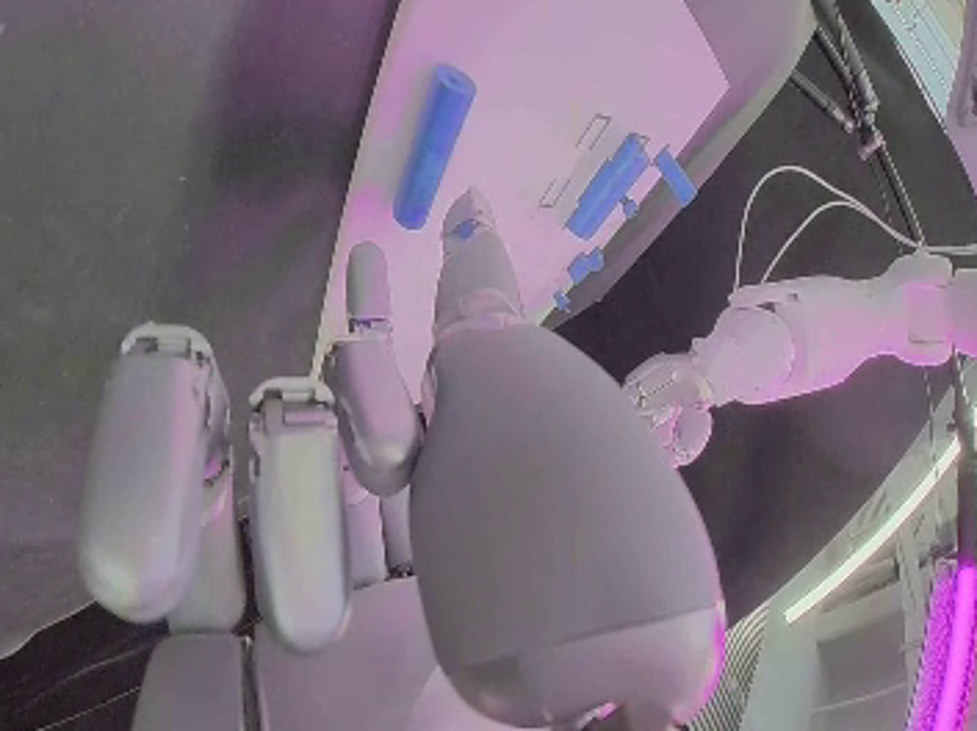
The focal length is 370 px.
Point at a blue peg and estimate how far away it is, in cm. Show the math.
Location: (435, 148)
Edge pixels: (406, 228), (459, 71)
Size in the image = √((459 - 406)² + (228 - 71)²) = 166 px
True size ≈ 4.8 cm
Depth = focal length × true size / size in the image = 370 × 4.8 / 166 = 10.7 cm
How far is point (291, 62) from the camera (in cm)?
7.9
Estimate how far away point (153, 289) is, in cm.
9.7
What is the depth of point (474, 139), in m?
0.14
